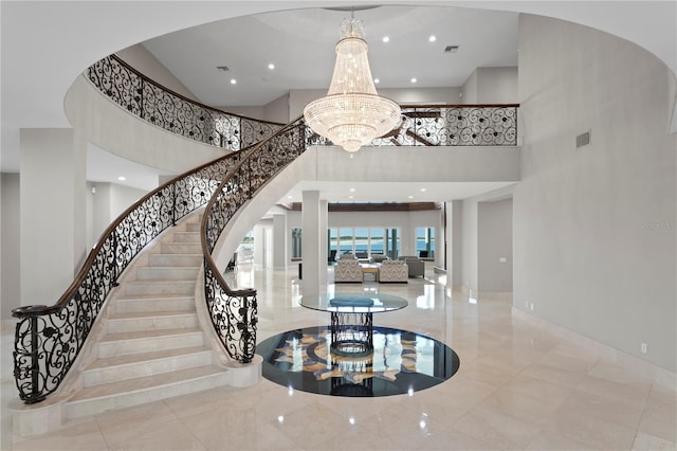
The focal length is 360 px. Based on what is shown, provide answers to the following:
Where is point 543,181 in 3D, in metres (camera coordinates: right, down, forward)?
(4.08, -0.87, 7.18)

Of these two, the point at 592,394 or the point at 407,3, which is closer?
the point at 407,3

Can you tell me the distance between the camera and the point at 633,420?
141 inches

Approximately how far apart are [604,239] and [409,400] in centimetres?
394

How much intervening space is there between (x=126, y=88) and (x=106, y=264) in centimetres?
381

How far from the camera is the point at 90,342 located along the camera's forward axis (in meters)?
4.34

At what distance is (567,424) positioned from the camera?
3.52 metres

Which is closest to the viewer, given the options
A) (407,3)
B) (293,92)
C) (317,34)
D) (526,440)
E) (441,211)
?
(407,3)

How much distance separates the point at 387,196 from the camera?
1146cm

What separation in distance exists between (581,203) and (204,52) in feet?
31.7

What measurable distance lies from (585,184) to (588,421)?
3840mm

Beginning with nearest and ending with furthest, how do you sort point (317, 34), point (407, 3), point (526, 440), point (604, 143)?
point (407, 3)
point (526, 440)
point (604, 143)
point (317, 34)

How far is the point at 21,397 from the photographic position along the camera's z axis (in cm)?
341

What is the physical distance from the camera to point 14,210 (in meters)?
7.40

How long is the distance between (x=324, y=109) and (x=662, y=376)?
5592mm

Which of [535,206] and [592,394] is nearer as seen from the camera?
[592,394]

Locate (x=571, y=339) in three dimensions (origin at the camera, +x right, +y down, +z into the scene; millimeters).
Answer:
(4000, 1950, 6180)

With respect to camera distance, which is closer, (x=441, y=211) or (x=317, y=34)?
(x=317, y=34)

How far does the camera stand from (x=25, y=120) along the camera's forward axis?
421cm

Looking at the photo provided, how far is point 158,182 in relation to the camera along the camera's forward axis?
855cm

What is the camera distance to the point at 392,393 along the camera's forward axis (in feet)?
13.8

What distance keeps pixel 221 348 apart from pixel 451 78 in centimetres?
1085

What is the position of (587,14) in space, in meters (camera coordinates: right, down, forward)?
(1.56, -1.32, 2.26)
